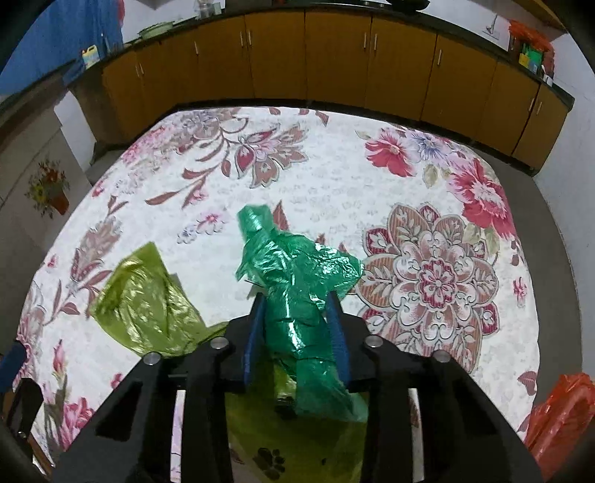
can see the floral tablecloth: True.
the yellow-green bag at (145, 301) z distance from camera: 11.6cm.
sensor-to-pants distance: No pants in view.
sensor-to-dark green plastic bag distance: 11.3cm.
